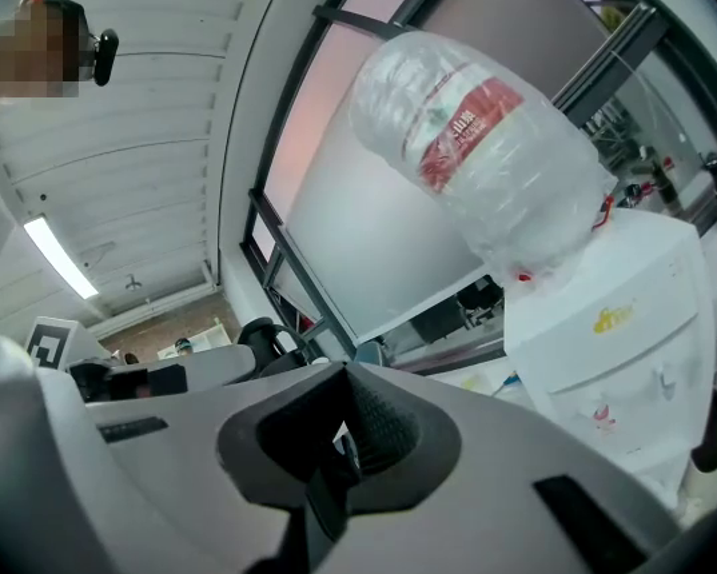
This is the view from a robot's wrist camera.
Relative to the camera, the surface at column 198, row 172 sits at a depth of one hundred forty-four centimetres.
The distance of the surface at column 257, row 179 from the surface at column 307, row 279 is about one hundred eighteen centimetres.
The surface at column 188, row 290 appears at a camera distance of two hundred forty-nine centimetres.
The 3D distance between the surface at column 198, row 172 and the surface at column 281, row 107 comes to one hundred five centimetres.
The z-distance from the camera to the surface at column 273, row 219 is one hundred seventy-seven centimetres.
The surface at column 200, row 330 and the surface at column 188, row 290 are sixty-three centimetres apart.
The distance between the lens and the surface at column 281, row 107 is one hundred sixteen centimetres.
